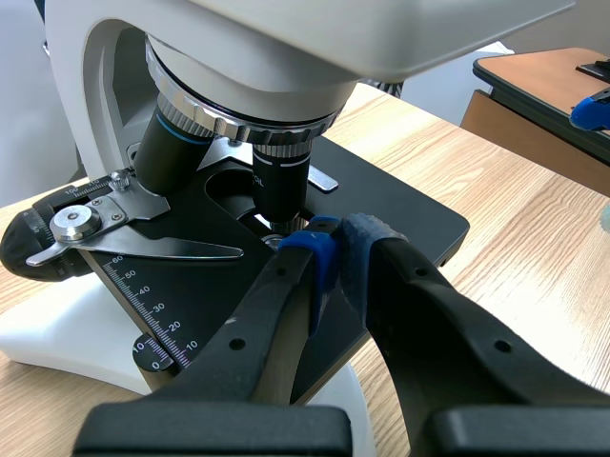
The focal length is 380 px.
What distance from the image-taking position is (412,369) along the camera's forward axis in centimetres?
9.3

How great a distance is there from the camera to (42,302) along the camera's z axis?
0.27m

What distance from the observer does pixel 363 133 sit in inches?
23.38

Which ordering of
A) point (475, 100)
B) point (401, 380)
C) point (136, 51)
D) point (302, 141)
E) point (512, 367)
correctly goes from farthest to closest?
point (475, 100) → point (136, 51) → point (302, 141) → point (401, 380) → point (512, 367)

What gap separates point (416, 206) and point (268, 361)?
0.13m

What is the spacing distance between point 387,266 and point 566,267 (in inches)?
16.65

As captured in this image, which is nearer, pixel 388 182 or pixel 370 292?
pixel 370 292

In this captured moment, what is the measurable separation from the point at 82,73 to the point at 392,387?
29.5 cm

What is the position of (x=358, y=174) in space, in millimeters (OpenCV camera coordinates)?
(26, -32, 196)

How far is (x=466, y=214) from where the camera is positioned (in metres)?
0.47

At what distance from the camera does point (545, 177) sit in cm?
55.1

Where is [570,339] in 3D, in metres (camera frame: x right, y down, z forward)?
(0.251, 0.100, 0.356)

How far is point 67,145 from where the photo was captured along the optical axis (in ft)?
4.22

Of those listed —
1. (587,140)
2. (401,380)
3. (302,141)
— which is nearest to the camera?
(401,380)

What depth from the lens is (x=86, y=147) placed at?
0.20 meters

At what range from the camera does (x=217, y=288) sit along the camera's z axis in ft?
0.45

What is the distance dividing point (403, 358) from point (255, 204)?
3.46 inches

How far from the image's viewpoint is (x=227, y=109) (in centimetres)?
10.6

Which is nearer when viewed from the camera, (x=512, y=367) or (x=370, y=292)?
(x=512, y=367)

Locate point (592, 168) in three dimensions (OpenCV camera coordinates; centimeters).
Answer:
(56.2, -13.2, 73.4)

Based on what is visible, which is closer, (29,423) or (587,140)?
(29,423)

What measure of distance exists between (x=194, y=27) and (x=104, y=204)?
0.10 m

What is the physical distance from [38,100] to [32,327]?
1.23 m
